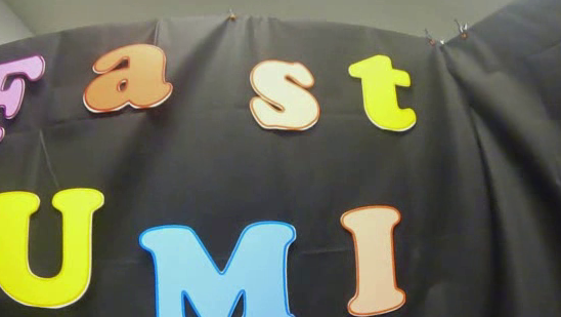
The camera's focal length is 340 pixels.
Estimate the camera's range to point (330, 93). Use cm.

Estimated at 89.1 centimeters.

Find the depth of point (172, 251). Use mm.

That's 654 millimeters.

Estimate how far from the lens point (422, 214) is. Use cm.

I'd estimate 82.5 centimeters.

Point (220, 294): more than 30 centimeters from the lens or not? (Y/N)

Y

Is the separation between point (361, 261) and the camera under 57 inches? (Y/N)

Y

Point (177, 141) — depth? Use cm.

I'd estimate 74.1 centimeters.

